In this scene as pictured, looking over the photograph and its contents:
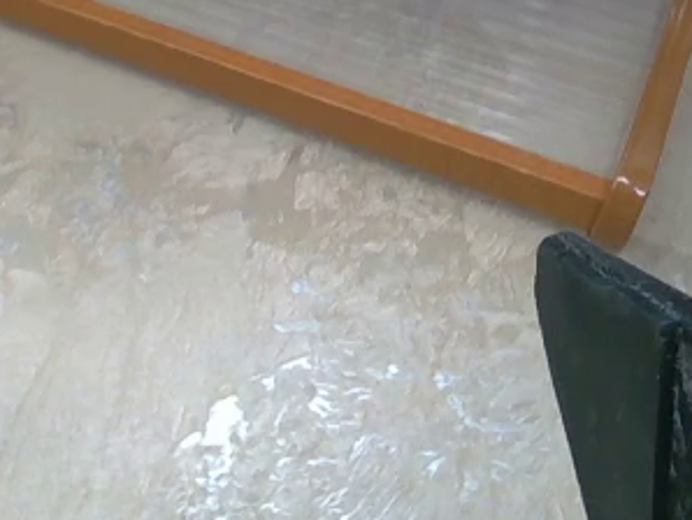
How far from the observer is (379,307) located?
0.987 ft

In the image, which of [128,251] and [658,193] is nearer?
[128,251]

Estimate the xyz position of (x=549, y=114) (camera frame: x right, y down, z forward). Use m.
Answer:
(0.077, -0.056, 0.350)

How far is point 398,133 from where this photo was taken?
1.032 feet

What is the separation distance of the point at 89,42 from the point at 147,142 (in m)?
0.05

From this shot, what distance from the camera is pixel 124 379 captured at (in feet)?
0.92

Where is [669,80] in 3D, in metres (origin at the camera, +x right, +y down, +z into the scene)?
(0.109, -0.061, 0.312)

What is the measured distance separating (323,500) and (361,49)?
7.05 inches

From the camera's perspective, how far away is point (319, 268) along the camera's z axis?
1.008 feet

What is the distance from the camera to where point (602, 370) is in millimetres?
126

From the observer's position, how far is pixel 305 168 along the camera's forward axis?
0.33 meters

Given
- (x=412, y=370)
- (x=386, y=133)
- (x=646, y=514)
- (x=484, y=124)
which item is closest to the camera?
(x=646, y=514)

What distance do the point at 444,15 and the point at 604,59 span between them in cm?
6.6

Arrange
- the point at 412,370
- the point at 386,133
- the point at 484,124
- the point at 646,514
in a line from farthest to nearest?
the point at 484,124
the point at 386,133
the point at 412,370
the point at 646,514

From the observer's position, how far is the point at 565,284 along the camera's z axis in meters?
0.14

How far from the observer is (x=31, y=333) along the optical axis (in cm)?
28.6

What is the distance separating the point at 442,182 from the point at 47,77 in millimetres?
157

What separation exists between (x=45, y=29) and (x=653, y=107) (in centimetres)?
23.1

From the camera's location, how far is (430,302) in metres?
0.30

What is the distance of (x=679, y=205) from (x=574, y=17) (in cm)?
9.5

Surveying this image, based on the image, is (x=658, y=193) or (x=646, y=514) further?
(x=658, y=193)

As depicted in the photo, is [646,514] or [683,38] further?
[683,38]

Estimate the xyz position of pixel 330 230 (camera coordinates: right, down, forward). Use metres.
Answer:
(-0.006, -0.010, 0.315)
